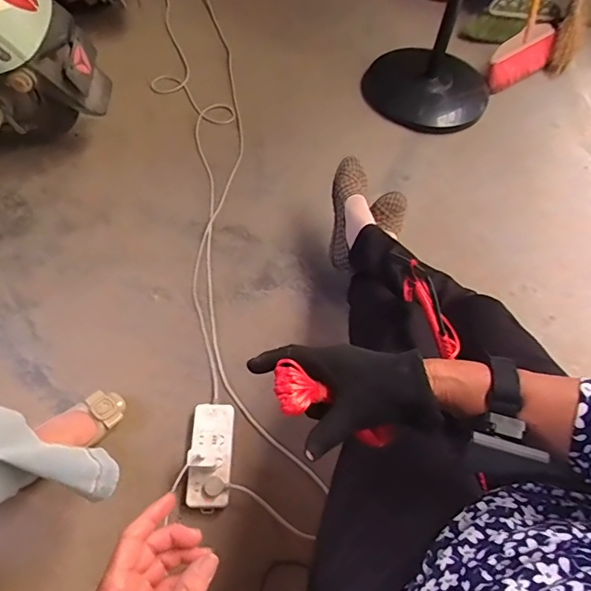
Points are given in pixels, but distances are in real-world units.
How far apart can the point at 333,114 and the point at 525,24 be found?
1.802 feet

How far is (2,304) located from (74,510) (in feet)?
1.576

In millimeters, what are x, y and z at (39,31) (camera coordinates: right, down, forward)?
(-508, -522, 944)

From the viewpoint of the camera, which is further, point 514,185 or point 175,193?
point 175,193

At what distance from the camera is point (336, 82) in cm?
131.6

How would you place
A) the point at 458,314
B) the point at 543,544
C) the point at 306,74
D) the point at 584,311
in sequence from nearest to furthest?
the point at 543,544
the point at 458,314
the point at 584,311
the point at 306,74

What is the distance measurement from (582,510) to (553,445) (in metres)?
0.091

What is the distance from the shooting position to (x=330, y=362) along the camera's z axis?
41.1 cm

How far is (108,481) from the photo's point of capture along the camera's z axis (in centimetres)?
71.1

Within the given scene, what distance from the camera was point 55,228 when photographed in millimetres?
1168

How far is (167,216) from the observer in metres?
1.186

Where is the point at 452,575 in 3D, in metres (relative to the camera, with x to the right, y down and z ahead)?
(0.122, 0.217, 0.368)

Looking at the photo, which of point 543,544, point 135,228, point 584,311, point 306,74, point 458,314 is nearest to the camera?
point 543,544

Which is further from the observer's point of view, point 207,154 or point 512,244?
point 207,154

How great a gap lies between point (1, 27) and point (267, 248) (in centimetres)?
65.6

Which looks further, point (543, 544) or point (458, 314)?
point (458, 314)

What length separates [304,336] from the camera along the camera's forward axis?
1048 millimetres

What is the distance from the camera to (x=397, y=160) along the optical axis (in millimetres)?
1213

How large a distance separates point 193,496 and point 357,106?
101.7 cm

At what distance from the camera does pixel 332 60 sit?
131.1 centimetres

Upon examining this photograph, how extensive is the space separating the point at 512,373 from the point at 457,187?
0.856 m

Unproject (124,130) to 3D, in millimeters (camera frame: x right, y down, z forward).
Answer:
(-466, -451, 1300)

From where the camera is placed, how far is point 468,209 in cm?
111.1
